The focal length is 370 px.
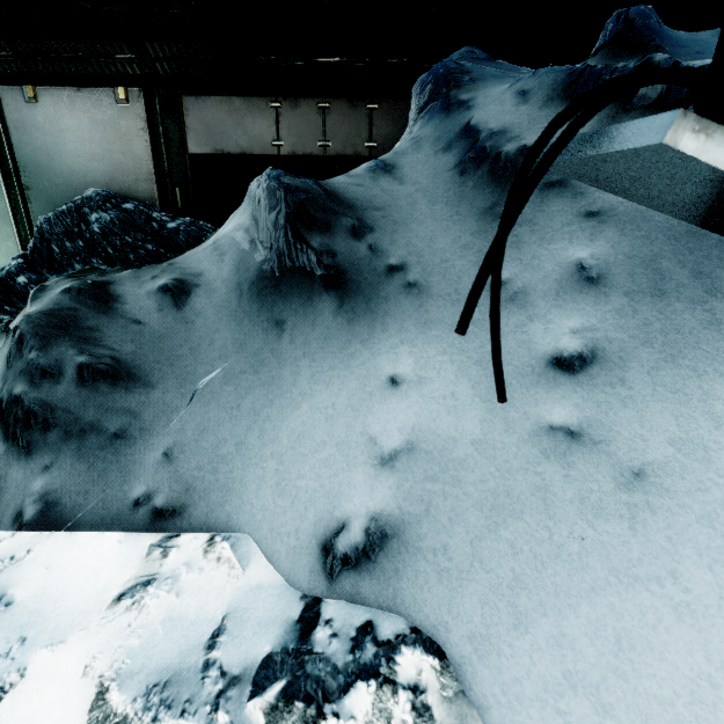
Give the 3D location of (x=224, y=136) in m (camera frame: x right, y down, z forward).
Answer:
(-1.56, -2.56, 4.22)

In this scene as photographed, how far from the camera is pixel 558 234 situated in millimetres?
1388

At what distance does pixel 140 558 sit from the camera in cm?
115

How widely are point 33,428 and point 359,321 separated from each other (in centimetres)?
154

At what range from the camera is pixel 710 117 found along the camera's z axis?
0.60 metres

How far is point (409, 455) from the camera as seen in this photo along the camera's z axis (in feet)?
3.75

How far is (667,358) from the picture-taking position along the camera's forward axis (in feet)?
3.34

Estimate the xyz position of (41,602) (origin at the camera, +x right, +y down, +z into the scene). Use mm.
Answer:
(-884, 665, 1012)

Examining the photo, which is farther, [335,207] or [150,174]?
[150,174]

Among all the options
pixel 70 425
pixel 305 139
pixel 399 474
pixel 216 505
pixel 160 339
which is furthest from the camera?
pixel 305 139

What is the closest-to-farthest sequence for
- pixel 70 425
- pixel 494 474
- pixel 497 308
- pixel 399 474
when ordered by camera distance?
1. pixel 497 308
2. pixel 494 474
3. pixel 399 474
4. pixel 70 425

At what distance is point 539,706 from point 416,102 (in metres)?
3.02

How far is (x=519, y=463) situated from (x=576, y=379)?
0.30m

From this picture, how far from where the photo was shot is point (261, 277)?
201 centimetres

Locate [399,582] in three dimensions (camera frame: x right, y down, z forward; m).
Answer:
(0.09, 0.56, 0.94)

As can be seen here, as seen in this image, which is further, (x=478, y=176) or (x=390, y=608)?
(x=478, y=176)

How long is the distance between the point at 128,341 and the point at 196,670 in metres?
1.62

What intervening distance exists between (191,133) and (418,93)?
2981 mm

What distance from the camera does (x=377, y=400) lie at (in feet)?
4.43

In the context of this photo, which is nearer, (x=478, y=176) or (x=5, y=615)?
(x=5, y=615)

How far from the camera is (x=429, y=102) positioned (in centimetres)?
244

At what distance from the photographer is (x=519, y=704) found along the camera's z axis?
28.8 inches

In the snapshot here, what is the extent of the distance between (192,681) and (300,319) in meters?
1.35
